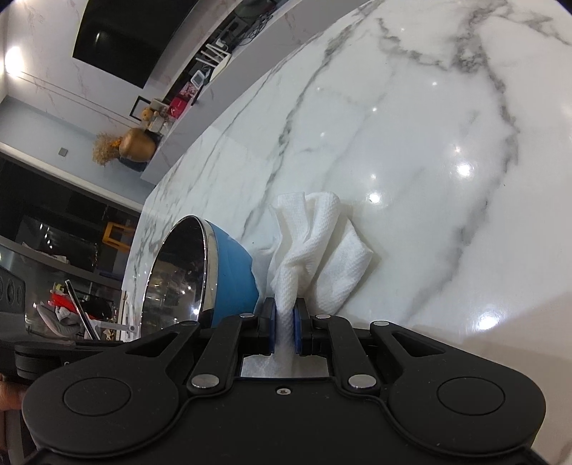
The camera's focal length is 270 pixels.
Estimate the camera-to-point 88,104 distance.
Close to 67 in.
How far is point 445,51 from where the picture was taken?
I'd estimate 6 in.
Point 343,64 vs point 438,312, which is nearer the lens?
point 438,312
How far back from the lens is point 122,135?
About 83 in.
